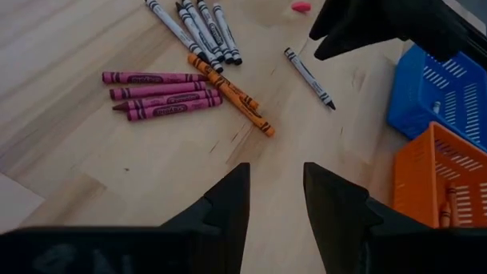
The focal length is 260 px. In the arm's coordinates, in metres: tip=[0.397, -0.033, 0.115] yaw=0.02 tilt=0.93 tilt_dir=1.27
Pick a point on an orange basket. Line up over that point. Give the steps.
Orange basket: pixel (459, 161)
Where the gripper would land: (213, 224)
Gap right in the picture ~ 0.269 m
Gap up in the picture ~ 0.078 m
Picture right, in the arm's axes = (cos(yaw), sin(yaw)) = (cos(0.02), sin(0.02)) = (1.000, 0.020)
Picture up, in the arm's axes = (-sin(yaw), cos(yaw)) = (-0.020, 1.000)
Move = gap right * picture right + gap up * picture up = 0.269 * (1.000, 0.020) + 0.078 * (-0.020, 1.000) = (0.267, 0.083) m
Goal = tip + move = (0.397, -0.033) + (0.267, 0.083) = (0.664, 0.050) m
Length of the move = sqrt(0.267**2 + 0.083**2) = 0.280 m
Lined up before the move (within 0.02 m)? 0.280 >= 0.02, so no
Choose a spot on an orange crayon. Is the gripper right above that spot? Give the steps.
Orange crayon: pixel (221, 82)
Where the gripper would land: (213, 224)
Gap right in the picture ~ -0.008 m (measured parallel to the ground, though from here the point appears right of the landing spot)
Gap up in the picture ~ 0.123 m
Picture right, in the arm's axes = (cos(yaw), sin(yaw)) = (cos(0.02), sin(0.02)) = (1.000, 0.020)
Picture up, in the arm's axes = (-sin(yaw), cos(yaw)) = (-0.020, 1.000)
Move = gap right * picture right + gap up * picture up = -0.008 * (1.000, 0.020) + 0.123 * (-0.020, 1.000) = (-0.010, 0.123) m
Goal = tip + move = (0.397, -0.033) + (-0.010, 0.123) = (0.387, 0.090) m
Length of the move = sqrt((-0.010)**2 + 0.123**2) = 0.123 m
Lined up (within 0.02 m)? 0.123 >= 0.02, so no
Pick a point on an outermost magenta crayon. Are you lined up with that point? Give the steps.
Outermost magenta crayon: pixel (113, 77)
Where the gripper would land: (213, 224)
Gap right in the picture ~ -0.097 m
Gap up in the picture ~ 0.108 m
Picture right, in the arm's axes = (cos(yaw), sin(yaw)) = (cos(0.02), sin(0.02)) = (1.000, 0.020)
Picture up, in the arm's axes = (-sin(yaw), cos(yaw)) = (-0.020, 1.000)
Move = gap right * picture right + gap up * picture up = -0.097 * (1.000, 0.020) + 0.108 * (-0.020, 1.000) = (-0.099, 0.106) m
Goal = tip + move = (0.397, -0.033) + (-0.099, 0.106) = (0.298, 0.073) m
Length of the move = sqrt((-0.099)**2 + 0.106**2) = 0.145 m
Lined up (within 0.02 m)? 0.145 >= 0.02, so no
